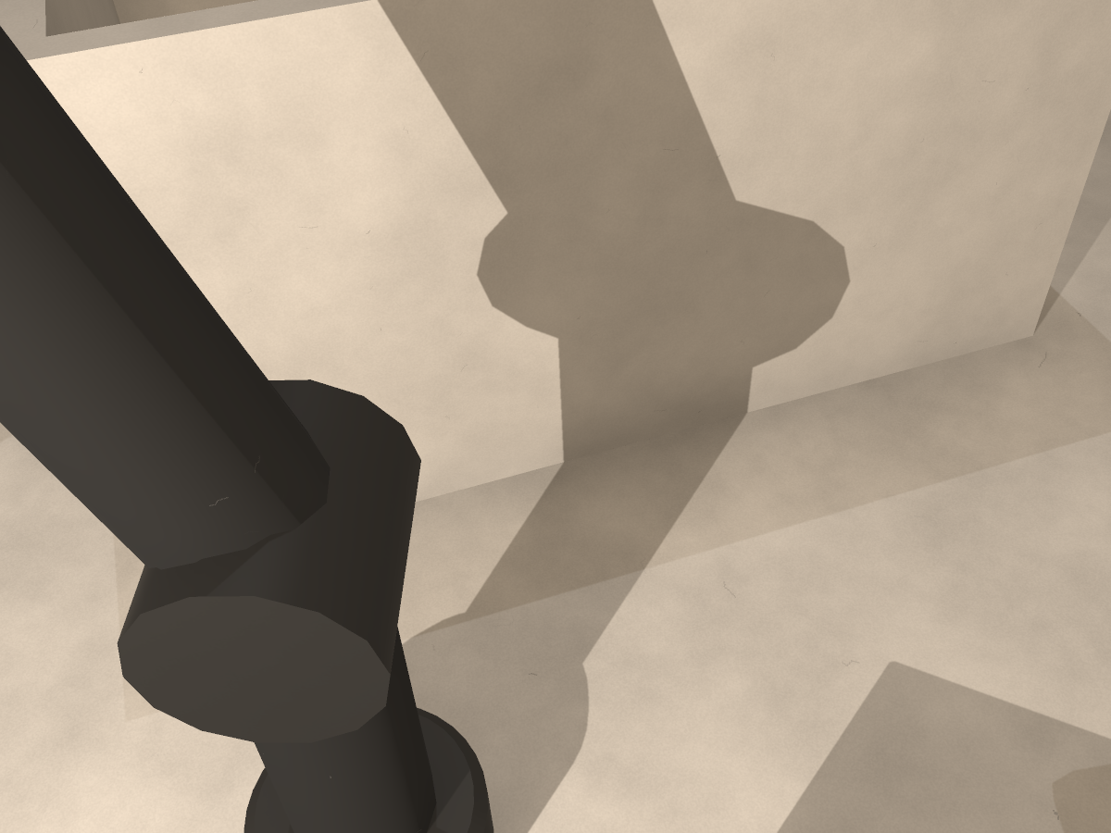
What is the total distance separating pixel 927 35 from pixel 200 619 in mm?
326

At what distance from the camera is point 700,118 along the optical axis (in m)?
0.398

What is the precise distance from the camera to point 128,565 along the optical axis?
464 mm

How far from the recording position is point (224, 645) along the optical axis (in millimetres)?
233

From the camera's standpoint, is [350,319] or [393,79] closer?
[393,79]

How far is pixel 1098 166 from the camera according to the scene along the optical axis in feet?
2.128

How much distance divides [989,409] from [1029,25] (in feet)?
0.563

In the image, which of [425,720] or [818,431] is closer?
[425,720]

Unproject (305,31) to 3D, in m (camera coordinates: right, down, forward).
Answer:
(-0.074, -0.114, 0.332)

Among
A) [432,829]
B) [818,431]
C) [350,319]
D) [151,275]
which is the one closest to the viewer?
[151,275]

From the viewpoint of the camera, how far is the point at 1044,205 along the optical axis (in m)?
0.486

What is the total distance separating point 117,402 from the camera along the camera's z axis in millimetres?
201

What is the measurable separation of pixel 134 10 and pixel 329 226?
295 mm

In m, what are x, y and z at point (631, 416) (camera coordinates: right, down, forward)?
(0.033, 0.000, 0.492)

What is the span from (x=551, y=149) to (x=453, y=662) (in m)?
0.193

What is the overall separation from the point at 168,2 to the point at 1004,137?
0.422m

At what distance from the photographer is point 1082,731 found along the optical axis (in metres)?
0.396

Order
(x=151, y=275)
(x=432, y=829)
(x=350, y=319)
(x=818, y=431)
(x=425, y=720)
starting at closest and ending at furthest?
(x=151, y=275) → (x=432, y=829) → (x=425, y=720) → (x=350, y=319) → (x=818, y=431)

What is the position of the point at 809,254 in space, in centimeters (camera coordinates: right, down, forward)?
(10.4, -6.7, 46.0)

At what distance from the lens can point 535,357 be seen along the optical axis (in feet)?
1.476

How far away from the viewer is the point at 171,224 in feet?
1.181

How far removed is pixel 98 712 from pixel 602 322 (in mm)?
241

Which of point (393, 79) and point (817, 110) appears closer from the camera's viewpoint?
point (393, 79)
